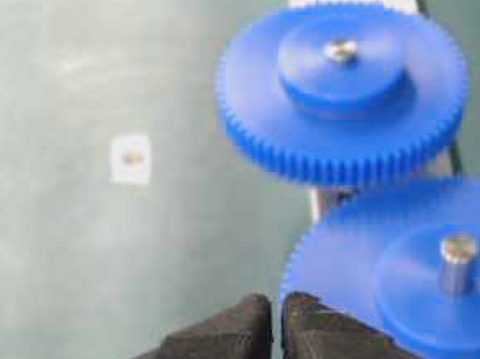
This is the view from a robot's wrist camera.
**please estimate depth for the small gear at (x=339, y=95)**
38.7 centimeters

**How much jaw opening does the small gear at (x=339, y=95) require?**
9.4 centimeters

